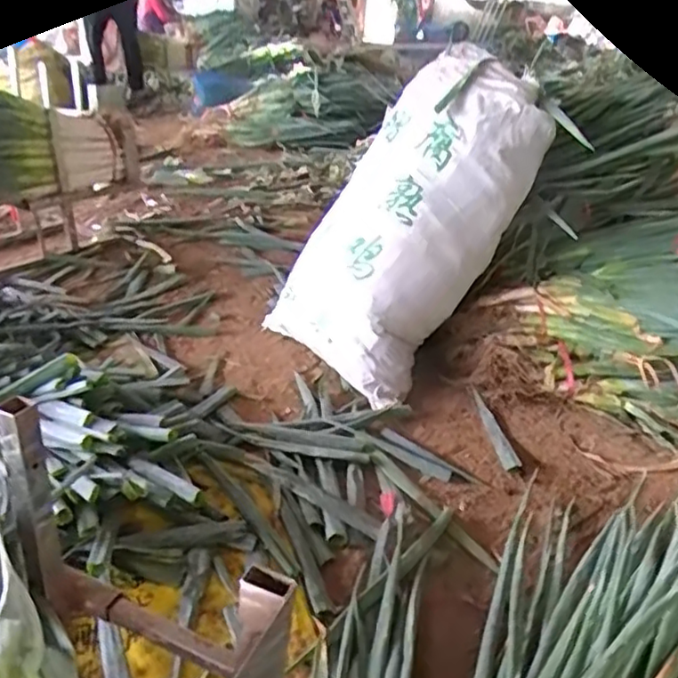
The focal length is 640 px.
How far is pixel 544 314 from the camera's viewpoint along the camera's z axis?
1483mm

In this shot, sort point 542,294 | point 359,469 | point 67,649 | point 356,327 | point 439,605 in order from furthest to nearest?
point 542,294, point 356,327, point 359,469, point 439,605, point 67,649

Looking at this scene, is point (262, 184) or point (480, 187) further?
point (262, 184)

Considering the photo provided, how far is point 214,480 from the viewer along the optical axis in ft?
3.665

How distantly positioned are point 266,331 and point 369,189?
0.488 metres

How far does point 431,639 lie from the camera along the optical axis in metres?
0.849

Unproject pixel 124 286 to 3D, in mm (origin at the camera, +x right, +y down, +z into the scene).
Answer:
(-591, -143, 1757)

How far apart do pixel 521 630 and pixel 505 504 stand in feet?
1.037

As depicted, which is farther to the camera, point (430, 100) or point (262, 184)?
point (262, 184)

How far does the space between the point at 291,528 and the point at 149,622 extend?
14.61 inches

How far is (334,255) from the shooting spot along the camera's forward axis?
1.348 meters

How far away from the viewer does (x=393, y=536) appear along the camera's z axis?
3.260 ft

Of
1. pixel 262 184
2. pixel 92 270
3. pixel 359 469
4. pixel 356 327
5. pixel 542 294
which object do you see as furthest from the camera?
pixel 262 184

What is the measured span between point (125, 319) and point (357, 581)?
3.200 feet

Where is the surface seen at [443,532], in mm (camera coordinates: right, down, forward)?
(168, 311, 1028)

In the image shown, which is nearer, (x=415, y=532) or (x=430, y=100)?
(x=415, y=532)

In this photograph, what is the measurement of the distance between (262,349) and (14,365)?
0.575 metres

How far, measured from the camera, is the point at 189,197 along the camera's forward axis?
2557 mm

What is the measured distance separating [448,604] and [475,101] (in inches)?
37.71

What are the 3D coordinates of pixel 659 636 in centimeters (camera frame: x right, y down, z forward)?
(33.3, 30.9, 66.3)

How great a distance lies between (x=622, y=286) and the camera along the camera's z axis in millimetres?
1438

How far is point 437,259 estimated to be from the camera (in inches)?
52.13

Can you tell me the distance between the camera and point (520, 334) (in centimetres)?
147.4
